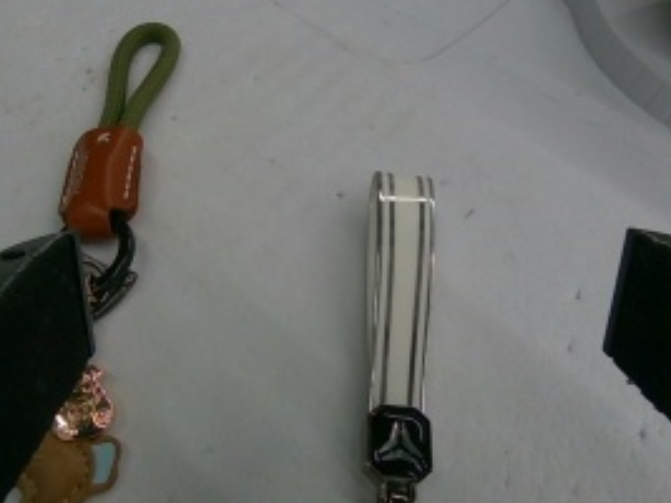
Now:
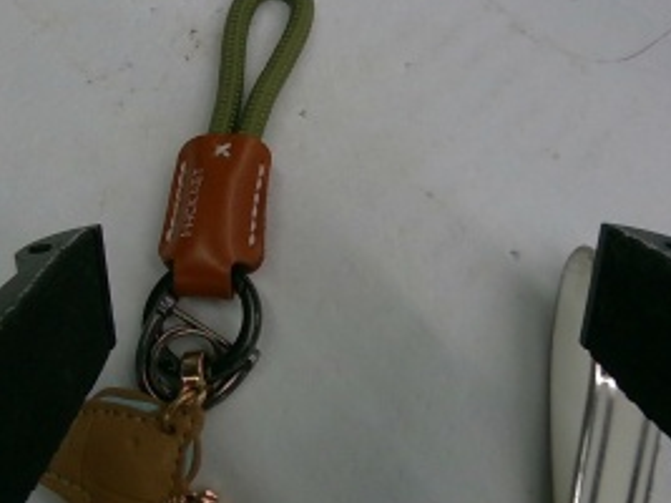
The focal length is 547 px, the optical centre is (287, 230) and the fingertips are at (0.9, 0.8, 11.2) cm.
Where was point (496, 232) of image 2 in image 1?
[325, 181]
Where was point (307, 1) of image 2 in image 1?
[175, 41]
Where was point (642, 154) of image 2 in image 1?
[439, 121]
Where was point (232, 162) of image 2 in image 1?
[111, 144]
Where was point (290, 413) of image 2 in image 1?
[162, 315]
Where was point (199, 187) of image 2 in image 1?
[86, 163]
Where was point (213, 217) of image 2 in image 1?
[97, 183]
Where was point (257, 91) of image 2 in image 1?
[133, 100]
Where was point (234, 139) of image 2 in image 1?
[113, 129]
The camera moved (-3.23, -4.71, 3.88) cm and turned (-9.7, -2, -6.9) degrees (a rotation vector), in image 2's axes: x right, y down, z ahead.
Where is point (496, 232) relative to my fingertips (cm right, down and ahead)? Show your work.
Same point in image 1: (325, 181)
Lens distortion: small
Without the rotation = (325, 181) rotated by (9.7, 2, 6.9) degrees = (357, 92)
Disparity in y = 92 − 232 = -140 px
Pixels from centre = 92 − 230 = -138 px
Depth = (focal length × move down − pixels from centre × move ahead) / disparity = (547 × (-4.71) − (-138) × 3.88) / (-140) = (-2576.37 − (-535.44)) / (-140) = -2040.93 / (-140) = 14.6 cm
Right of the camera = (x − centre x) × depth / focal length = (496 − 287) × 14.6 / 547 = 5.6 cm
Down from the camera = (y − centre y) × depth / focal length = (232 − 230) × 14.6 / 547 = 0.1 cm
From the fingertips = (right, down, depth) − fingertips = (5.6, 0.1, 14.6) − (0.9, 0.8, 11.2) = (4.7, -0.7, 3.4) cm
Would closing now pinch that exact spot? no
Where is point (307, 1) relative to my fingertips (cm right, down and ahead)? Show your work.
Same point in image 1: (175, 41)
Lens distortion: small
Without the rotation = (175, 41) rotated by (9.7, 2, 6.9) degrees = (218, -81)
Disparity in x = 218 − 307 = -89 px
Pixels from centre = 218 − 287 = -69 px
Depth = (focal length × move right − pixels from centre × move ahead) / disparity = (547 × (-3.23) − (-69) × 3.88) / (-89) = (-1766.81 − (-267.72)) / (-89) = -1499.09 / (-89) = 16.8 cm
Right of the camera = (x − centre x) × depth / focal length = (307 − 287) × 16.8 / 547 = 0.6 cm
Down from the camera = (y − centre y) × depth / focal length = (1 − 230) × 16.8 / 547 = -7.0 cm
From the fingertips = (right, down, depth) − fingertips = (0.6, -7.0, 16.8) − (0.9, 0.8, 11.2) = (-0.3, -7.8, 5.6) cm
Would closing now pinch that exact spot? no
